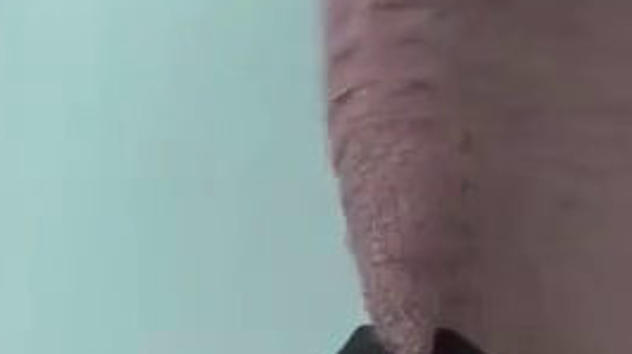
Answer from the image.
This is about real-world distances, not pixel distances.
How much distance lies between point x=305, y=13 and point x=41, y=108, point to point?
4 inches
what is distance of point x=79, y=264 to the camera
10 inches
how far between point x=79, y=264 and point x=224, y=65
3 inches
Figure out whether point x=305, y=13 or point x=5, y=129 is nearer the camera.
point x=305, y=13
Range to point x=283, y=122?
9 inches
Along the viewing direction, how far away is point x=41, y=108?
11 inches
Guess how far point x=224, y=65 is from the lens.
10 inches
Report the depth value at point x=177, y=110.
10 inches
